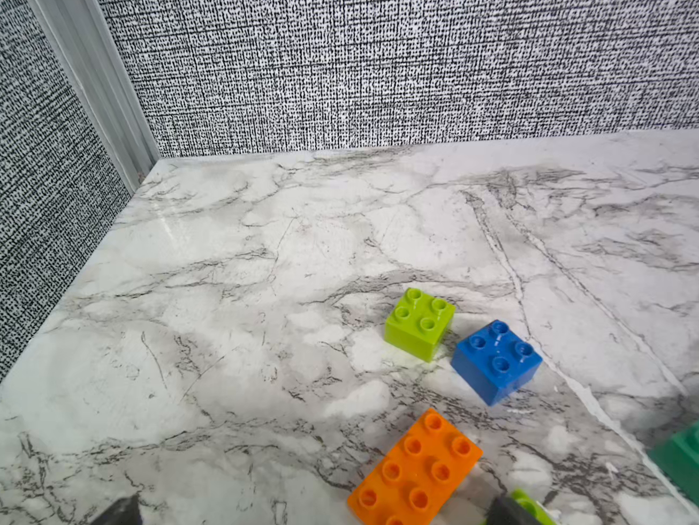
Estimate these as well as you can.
**Question:** Would the blue brick at (497, 361) survive a crop that discards everything to the right of the gripper?
**Answer:** no

**Question:** Rejecting the object shown lower in the frame, which of the orange brick at (408, 486) or the blue brick at (497, 361) would be chosen?
**Answer:** the blue brick

